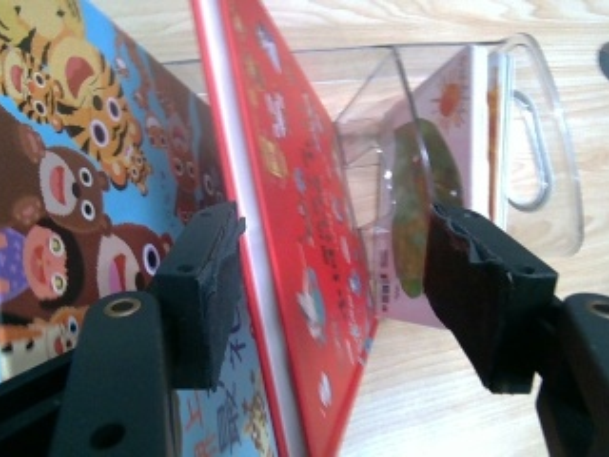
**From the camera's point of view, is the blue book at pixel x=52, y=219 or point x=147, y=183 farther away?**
point x=147, y=183

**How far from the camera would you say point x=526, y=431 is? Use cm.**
about 38.0 cm

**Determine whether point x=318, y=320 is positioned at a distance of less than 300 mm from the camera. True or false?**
true

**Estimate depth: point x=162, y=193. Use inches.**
about 6.5 in

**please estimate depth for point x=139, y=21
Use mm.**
about 347 mm

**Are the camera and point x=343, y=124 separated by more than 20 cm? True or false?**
true

